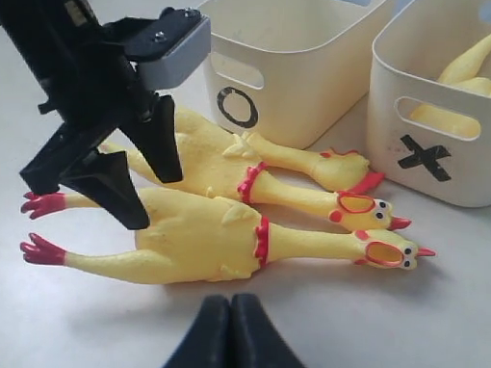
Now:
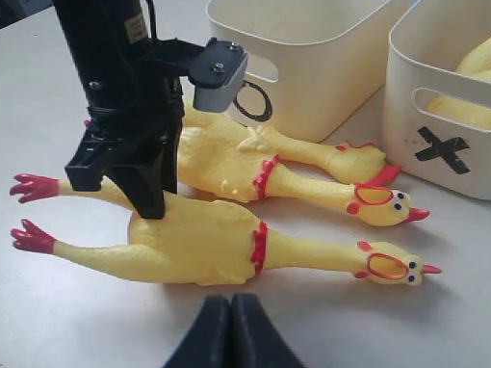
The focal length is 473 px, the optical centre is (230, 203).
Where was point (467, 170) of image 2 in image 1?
[448, 177]
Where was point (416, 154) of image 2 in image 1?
[399, 162]
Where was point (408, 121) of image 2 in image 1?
[391, 129]
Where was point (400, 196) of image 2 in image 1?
[382, 204]
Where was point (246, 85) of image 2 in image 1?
[232, 91]
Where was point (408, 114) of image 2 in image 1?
[391, 122]
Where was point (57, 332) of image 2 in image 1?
[39, 340]
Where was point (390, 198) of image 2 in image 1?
[372, 207]
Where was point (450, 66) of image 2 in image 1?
[432, 76]
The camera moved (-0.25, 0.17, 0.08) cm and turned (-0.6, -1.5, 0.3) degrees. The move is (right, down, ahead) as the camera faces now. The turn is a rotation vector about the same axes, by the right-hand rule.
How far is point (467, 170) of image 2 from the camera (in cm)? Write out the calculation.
Match in image 1: (448, 177)
Lens distortion: small
Corrected for the turn = (448, 177) rotated by (0.6, 1.5, -0.3) degrees = (463, 170)
Shift in x = 463 - 467 = -4 px, too small to triangulate
Estimated depth ≈ 47.4 cm
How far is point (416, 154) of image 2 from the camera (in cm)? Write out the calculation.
Match in image 1: (399, 162)
Lens distortion: small
Corrected for the turn = (399, 162) rotated by (0.6, 1.5, -0.3) degrees = (413, 156)
Shift in x = 413 - 416 = -3 px, too small to triangulate
Estimated depth ≈ 50.3 cm
